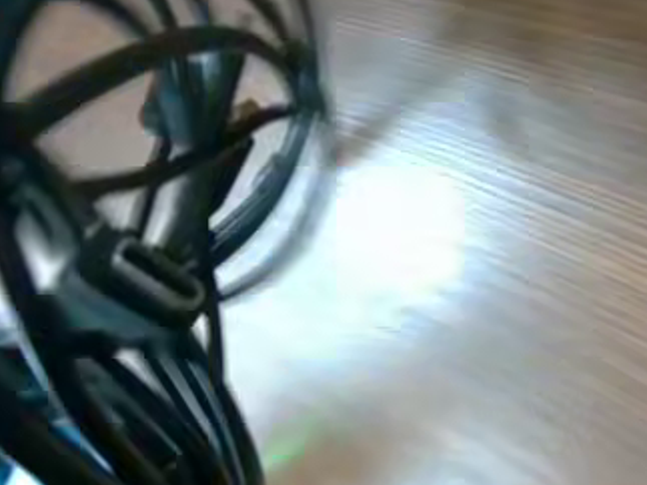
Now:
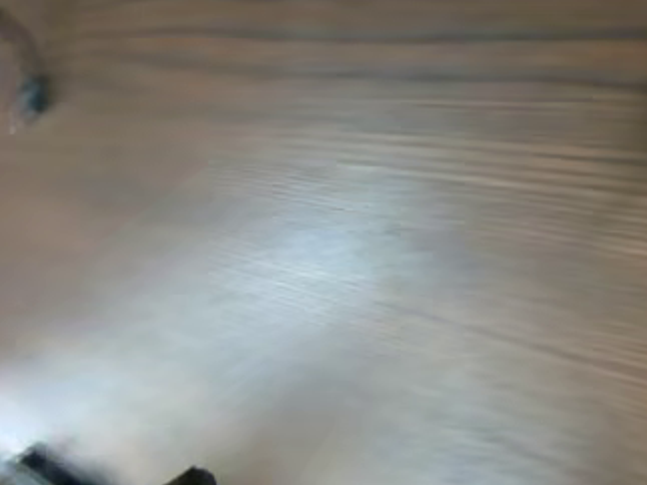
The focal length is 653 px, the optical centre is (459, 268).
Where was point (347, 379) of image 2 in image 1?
out of view
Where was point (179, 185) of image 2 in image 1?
[615, 115]
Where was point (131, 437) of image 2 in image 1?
[265, 396]
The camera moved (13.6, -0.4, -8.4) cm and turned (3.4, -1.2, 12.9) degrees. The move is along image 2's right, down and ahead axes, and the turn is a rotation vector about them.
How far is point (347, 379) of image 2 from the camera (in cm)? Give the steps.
In image 1: out of view, so can't triangulate
Estimated depth ≈ 23.3 cm
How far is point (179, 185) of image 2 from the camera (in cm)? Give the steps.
In image 1: (615, 115)
Lens distortion: small
Corrected for the turn = (615, 115) rotated by (-3.4, 1.2, -12.9) degrees = (594, 122)
Disparity in x = 594 − 179 = 415 px
Pixels from centre = 594 − 459 = 135 px
Depth = (focal length × move right − pixels from centre × move ahead) ÷ disparity = (653 × 13.6 − 135 × (-8.4)) ÷ 415 = (8880.8 − (-1134)) ÷ 415 = 10014.8 ÷ 415 = 24.1 cm
